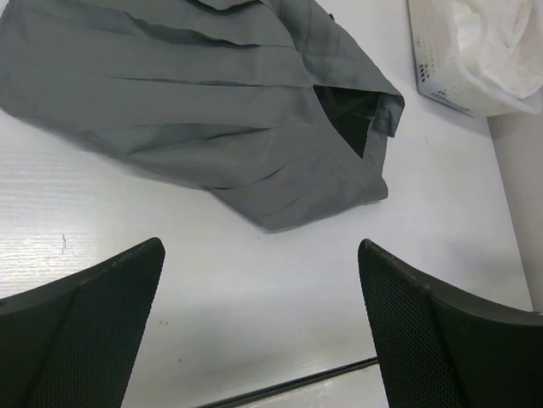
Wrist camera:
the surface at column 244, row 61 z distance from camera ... 0.36 meters.
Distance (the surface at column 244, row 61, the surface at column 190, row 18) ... 0.09 meters.
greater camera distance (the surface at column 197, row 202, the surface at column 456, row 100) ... The surface at column 456, row 100.
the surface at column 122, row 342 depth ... 0.11 meters.
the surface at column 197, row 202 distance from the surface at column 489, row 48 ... 0.59 meters.
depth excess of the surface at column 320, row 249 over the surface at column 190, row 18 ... 0.06 meters.
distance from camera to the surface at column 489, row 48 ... 0.60 meters.
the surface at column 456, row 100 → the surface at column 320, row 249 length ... 0.43 meters.
